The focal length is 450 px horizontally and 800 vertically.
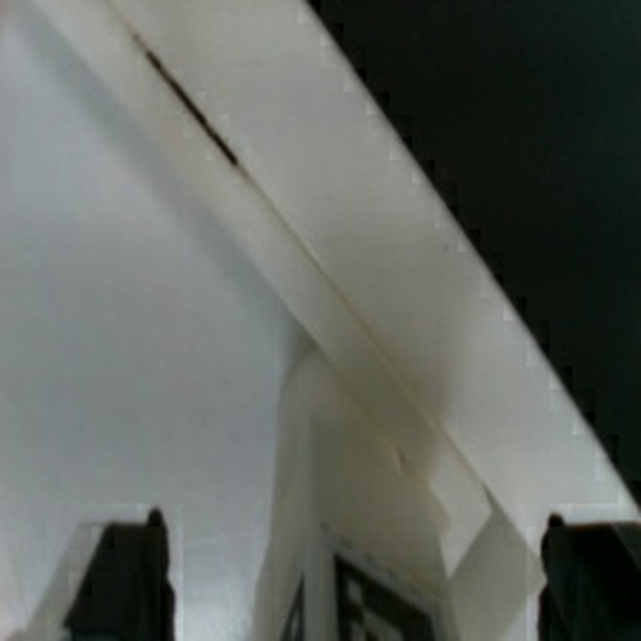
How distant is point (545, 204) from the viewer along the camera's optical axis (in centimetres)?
12.0

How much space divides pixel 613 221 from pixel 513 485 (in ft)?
0.171

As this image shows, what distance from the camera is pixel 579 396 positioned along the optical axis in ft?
0.439

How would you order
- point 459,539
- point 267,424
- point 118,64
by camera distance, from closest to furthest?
point 118,64, point 459,539, point 267,424

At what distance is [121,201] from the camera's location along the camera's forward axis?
0.114 metres

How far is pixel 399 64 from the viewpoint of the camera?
110 mm

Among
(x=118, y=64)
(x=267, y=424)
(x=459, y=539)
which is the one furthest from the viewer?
(x=267, y=424)

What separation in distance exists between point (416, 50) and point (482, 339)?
0.043 meters

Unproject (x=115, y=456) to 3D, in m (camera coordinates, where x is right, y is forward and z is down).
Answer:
(-0.060, 0.130, 0.023)

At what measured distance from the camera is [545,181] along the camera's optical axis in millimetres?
119

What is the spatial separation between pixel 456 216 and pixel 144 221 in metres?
0.081

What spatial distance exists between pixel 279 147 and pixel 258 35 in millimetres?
12

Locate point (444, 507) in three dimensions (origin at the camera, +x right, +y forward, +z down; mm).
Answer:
(28, 106, 25)

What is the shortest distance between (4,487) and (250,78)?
0.348ft

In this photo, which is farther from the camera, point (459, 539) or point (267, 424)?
point (267, 424)

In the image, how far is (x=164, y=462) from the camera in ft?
0.429

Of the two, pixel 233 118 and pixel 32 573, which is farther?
pixel 32 573

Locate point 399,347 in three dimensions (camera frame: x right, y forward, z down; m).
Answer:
(0.016, 0.097, 0.004)

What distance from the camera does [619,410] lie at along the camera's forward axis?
136 mm

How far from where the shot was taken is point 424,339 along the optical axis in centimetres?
9.6

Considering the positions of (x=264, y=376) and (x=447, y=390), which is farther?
(x=264, y=376)

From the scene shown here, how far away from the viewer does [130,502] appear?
0.428 feet

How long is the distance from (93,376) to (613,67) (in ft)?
0.469
